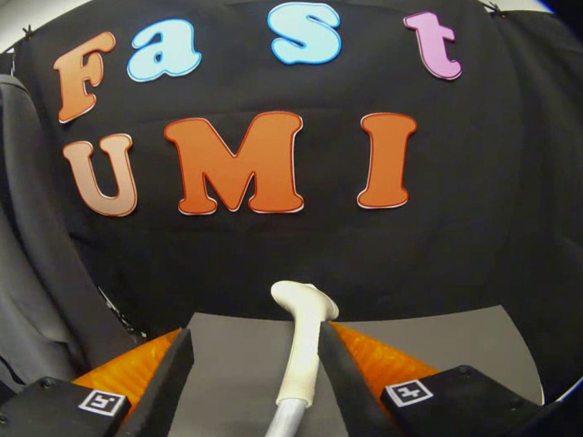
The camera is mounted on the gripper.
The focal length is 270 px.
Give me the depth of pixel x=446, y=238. 0.861 meters
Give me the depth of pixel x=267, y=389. 0.264 meters
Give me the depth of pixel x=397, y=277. 0.930 meters
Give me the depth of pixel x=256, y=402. 0.244 meters
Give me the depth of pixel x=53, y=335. 0.128 meters
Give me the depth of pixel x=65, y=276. 0.151 meters
